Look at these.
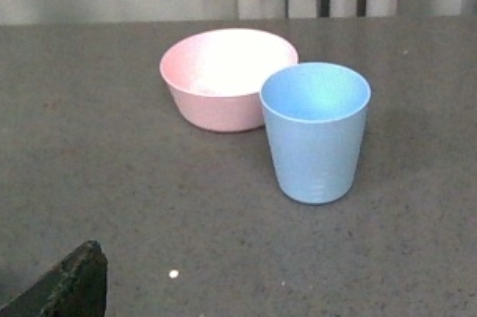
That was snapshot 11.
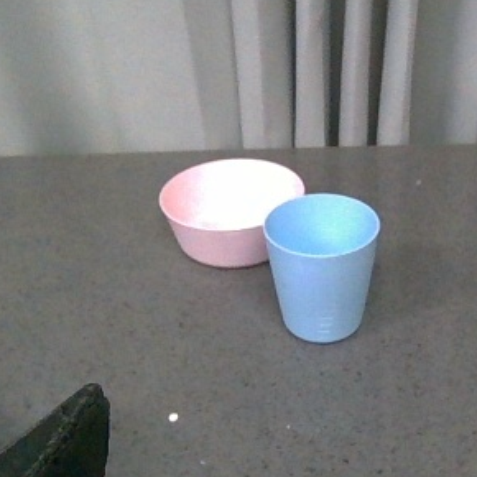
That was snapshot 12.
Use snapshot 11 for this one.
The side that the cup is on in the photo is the right.
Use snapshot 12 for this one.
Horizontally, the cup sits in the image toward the right.
